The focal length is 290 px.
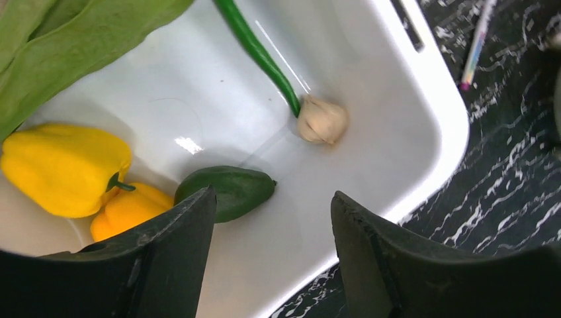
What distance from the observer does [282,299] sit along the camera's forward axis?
200 mm

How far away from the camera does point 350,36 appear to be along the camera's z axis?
0.618 feet

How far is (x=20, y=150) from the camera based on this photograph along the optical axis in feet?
0.706

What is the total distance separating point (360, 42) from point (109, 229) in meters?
0.247

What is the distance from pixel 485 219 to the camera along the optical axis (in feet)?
1.356

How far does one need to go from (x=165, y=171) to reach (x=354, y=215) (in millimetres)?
240

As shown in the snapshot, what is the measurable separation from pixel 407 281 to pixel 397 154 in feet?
0.547

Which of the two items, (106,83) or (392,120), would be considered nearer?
(392,120)

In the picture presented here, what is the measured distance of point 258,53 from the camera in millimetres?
271

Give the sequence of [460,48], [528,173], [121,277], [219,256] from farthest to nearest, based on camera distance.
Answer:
[528,173] → [460,48] → [219,256] → [121,277]

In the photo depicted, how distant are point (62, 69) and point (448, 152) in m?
0.283

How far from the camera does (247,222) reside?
0.296m

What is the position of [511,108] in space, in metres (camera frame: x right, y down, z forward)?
(0.302, -0.068, 0.361)

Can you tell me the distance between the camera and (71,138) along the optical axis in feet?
0.756

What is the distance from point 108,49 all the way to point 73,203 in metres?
0.124

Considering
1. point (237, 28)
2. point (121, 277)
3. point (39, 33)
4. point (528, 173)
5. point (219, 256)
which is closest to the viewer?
point (121, 277)

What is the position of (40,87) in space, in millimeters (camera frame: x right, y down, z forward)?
(-177, -56, 212)

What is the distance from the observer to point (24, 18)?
187mm

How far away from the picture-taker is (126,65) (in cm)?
26.0

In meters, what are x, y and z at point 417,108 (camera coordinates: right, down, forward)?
(0.091, -0.034, 0.182)

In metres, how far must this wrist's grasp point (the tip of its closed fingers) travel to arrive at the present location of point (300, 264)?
0.082

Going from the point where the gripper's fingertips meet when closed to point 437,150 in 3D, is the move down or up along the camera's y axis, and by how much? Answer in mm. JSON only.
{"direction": "up", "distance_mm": 26}

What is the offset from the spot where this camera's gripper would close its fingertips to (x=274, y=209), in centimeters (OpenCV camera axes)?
(0.1, 2.8, 13.2)

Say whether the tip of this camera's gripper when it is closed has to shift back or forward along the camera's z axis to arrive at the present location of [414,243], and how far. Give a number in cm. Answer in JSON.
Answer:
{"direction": "back", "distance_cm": 6.9}

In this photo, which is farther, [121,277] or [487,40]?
[487,40]

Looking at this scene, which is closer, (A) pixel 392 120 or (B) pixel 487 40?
(A) pixel 392 120

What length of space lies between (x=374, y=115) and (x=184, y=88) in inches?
7.04
